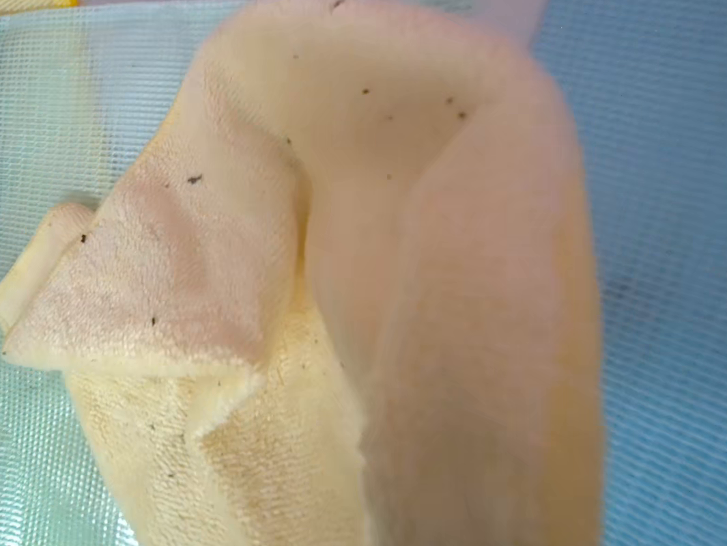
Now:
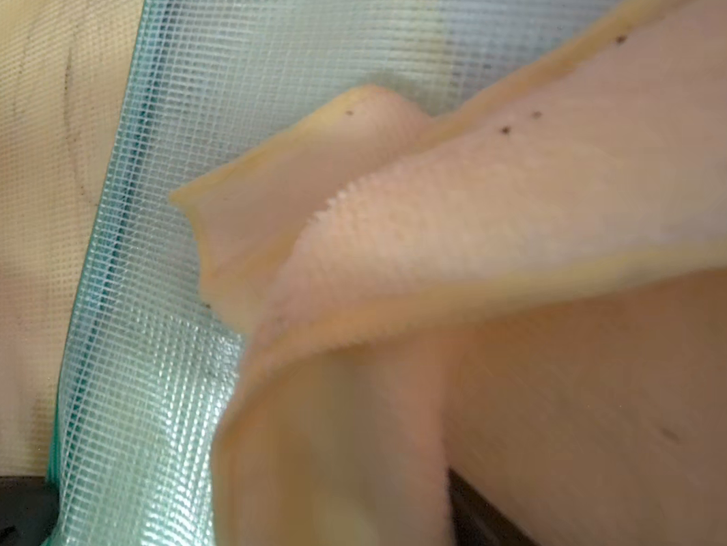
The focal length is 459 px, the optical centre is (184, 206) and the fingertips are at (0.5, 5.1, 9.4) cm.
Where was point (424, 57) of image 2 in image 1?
[105, 183]
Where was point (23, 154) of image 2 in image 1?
out of view
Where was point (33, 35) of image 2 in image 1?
out of view
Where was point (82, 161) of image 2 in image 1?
out of view
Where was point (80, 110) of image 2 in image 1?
out of view
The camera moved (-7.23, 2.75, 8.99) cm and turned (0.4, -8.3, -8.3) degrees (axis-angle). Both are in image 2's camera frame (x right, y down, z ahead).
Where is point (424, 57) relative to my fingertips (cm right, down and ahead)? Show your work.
Match in image 1: (105, 183)
Lens distortion: small
With the camera's turn undone = (105, 183) rotated by (-0.4, 8.3, 8.3) degrees = (176, 180)
Disparity in x = 176 - 424 = -248 px
Pixels from centre = 176 - 184 = -8 px
Depth = (focal length · move right - pixels from centre · move ahead) / disparity = (459 · (-7.23) - (-8) · 8.99) / (-248) = (-3318.57 - (-71.92)) / (-248) = -3246.65 / (-248) = 13.1 cm
Right of the camera ≈ 6.9 cm
Down from the camera ≈ -4.0 cm
Offset = (right, down, depth) - fingertips = (6.9, -4.0, 13.1) - (0.5, 5.1, 9.4) = (6.4, -9.1, 3.7) cm
Would closing now pinch that exact spot? no
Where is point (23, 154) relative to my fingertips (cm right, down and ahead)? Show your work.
Match in image 1: out of view, so can't triangulate
Estimated depth ≈ 21.3 cm
Right of the camera = (x - centre x) · depth / focal length = (23 - 184) · 21.3 / 459 = -7.5 cm
Down from the camera = (y - centre y) · depth / focal length = (154 - 206) · 21.3 / 459 = -2.4 cm
Offset = (right, down, depth) - fingertips = (-7.5, -2.4, 21.3) - (0.5, 5.1, 9.4) = (-8.0, -7.5, 11.9) cm
Would closing now pinch that exact spot? no
